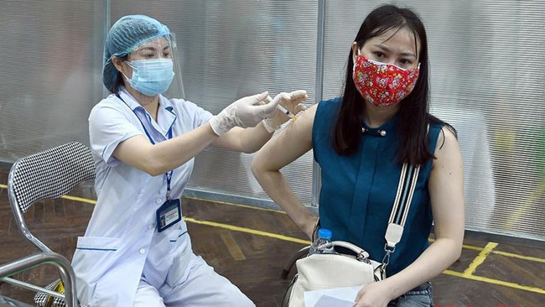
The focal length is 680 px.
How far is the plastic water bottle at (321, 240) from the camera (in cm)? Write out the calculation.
Endpoints: (321, 228), (321, 253)
Real size ≈ 8.0 cm
Apparent size = 253 - 228 = 25 px
Distance from the camera = focal length × real size / apparent size = 680 × 8.0 / 25 = 217.6 cm
